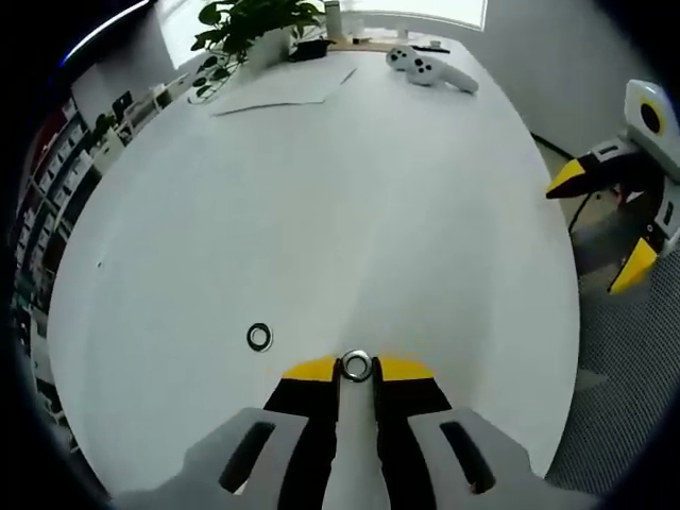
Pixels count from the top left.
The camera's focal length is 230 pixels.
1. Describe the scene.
A wide-angle view shows a mostly clear table with a leafy green plant, some paper and a white game controller towards its far end. In the foreground are two small rings and a gripper with yellow tips, and another yellow-tipped gripper is on the right. Shelves stand along the left side.
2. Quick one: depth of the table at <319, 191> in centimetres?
~18.4 cm
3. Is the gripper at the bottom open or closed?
The gripper is closed on a small ring.
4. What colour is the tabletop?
The tabletop is white.
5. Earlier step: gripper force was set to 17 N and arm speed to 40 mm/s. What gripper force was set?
The gripper force was set to 17 N.
